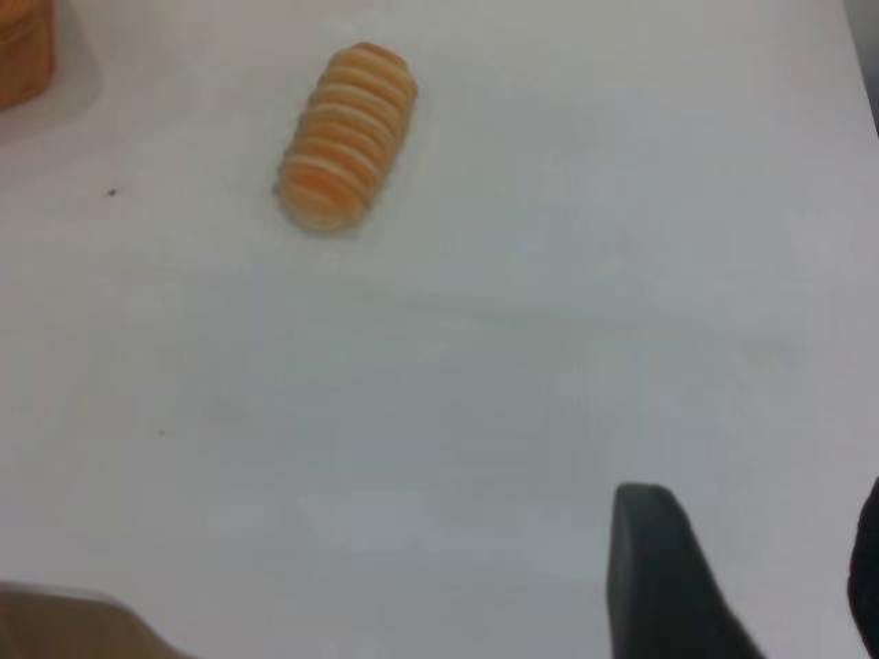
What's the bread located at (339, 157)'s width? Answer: Approx. 6.2 centimetres.
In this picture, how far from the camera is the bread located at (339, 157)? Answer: Approx. 50.2 centimetres.
